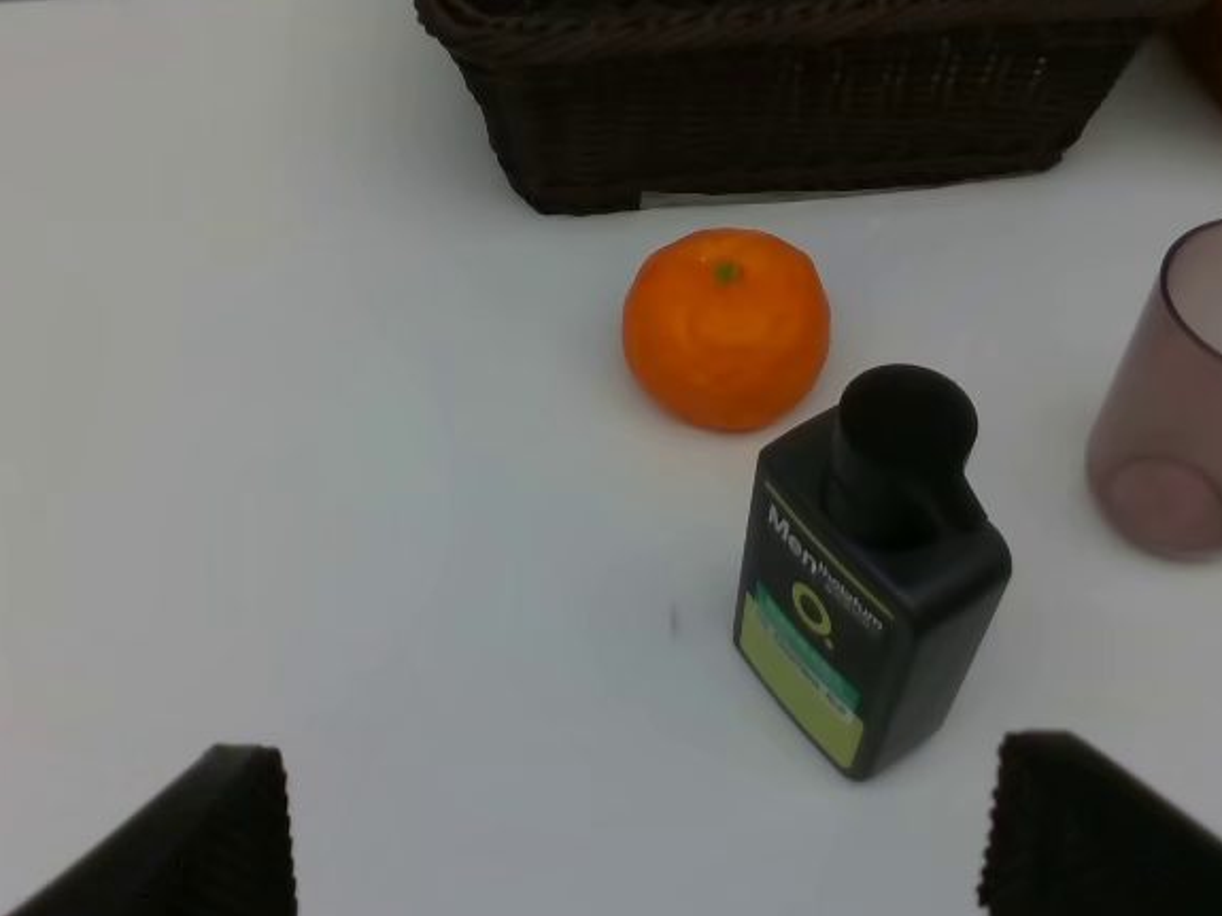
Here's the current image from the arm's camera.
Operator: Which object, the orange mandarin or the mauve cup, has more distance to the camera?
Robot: orange mandarin
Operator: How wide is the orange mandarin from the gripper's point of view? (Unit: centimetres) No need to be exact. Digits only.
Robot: 7
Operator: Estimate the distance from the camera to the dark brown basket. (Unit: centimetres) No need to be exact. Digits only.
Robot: 48
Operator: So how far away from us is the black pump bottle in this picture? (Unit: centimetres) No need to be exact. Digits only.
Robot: 32
